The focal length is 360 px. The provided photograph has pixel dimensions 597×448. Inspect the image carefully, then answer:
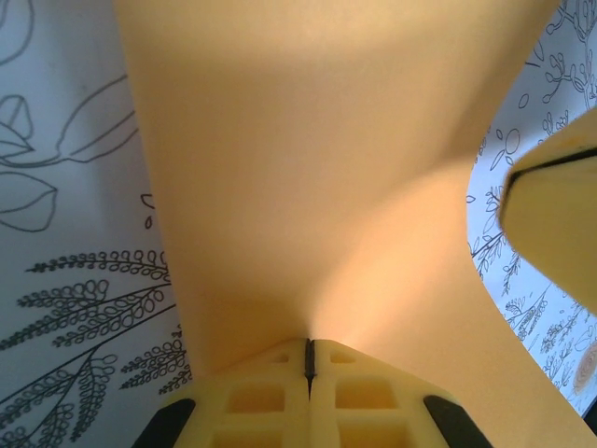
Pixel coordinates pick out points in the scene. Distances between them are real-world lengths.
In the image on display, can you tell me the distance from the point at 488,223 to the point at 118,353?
12.2 cm

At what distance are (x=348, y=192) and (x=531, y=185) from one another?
1.51 inches

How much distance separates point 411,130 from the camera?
0.320 feet

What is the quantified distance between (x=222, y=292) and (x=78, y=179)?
35 mm

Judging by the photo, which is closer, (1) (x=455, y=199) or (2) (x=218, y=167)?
(2) (x=218, y=167)

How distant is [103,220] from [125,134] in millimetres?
15

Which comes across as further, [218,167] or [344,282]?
[344,282]

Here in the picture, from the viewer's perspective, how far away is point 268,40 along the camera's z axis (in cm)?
7.0

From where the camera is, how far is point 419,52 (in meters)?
0.092

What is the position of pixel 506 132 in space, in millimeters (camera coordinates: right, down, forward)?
(69, -31, 122)

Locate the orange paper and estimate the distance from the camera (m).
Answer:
[308, 187], 0.083 m

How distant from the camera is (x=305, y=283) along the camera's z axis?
0.291 ft

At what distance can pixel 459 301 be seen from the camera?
0.431ft

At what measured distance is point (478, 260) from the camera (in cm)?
13.2

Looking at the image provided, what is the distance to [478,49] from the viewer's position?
105 millimetres

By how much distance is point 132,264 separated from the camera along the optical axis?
0.216 ft

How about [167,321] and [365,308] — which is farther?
[365,308]

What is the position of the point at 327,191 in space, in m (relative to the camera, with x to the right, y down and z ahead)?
(0.006, -0.008, 0.086)
